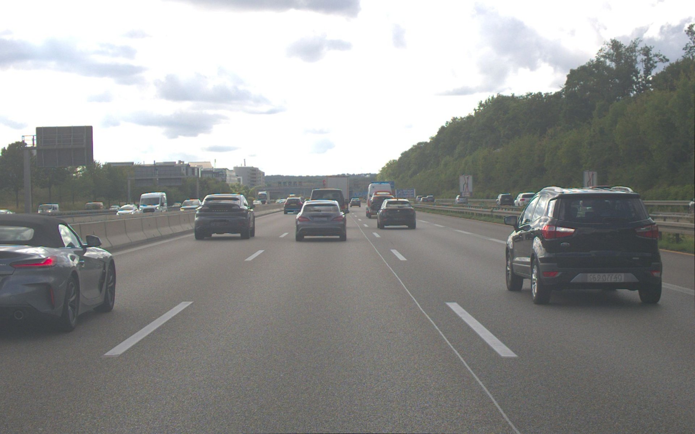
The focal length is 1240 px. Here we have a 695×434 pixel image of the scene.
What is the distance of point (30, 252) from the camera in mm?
12417

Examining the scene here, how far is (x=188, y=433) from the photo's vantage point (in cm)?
802

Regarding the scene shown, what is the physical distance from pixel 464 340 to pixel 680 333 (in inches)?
97.2

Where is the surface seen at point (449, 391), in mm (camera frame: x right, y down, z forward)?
(806, 1374, 9610)

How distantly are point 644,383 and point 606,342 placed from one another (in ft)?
9.31

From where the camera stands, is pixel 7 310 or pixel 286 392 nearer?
pixel 286 392

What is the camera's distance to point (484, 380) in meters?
10.2

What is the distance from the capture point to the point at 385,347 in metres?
12.2

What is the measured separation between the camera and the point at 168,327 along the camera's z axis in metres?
14.3

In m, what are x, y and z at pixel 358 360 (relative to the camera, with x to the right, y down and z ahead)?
(0.13, 1.36, 11.48)

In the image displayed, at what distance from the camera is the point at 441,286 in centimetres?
2063

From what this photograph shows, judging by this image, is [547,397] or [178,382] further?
[178,382]

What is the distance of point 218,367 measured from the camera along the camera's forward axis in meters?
11.1

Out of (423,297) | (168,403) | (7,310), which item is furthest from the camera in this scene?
(423,297)

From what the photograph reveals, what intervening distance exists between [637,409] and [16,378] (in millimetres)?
5085

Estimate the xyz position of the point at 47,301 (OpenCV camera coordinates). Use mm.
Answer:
(-2772, 826, 11556)

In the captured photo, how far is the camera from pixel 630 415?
8.64 meters

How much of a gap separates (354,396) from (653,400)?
2.22 meters

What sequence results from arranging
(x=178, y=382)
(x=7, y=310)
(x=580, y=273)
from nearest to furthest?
(x=178, y=382), (x=7, y=310), (x=580, y=273)

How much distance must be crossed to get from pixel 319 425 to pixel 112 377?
2.71 metres

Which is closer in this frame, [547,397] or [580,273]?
[547,397]

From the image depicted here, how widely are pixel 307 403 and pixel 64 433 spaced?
1.90m

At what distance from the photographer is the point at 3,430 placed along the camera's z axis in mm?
8083
